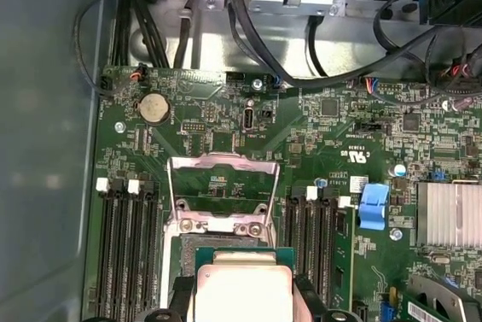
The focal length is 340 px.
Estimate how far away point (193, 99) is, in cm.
23.9
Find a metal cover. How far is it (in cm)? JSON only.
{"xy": [455, 212], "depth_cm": 22.2}
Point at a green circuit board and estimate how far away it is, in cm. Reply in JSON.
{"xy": [343, 137], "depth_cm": 23.7}
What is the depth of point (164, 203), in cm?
23.2
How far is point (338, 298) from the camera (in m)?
0.212
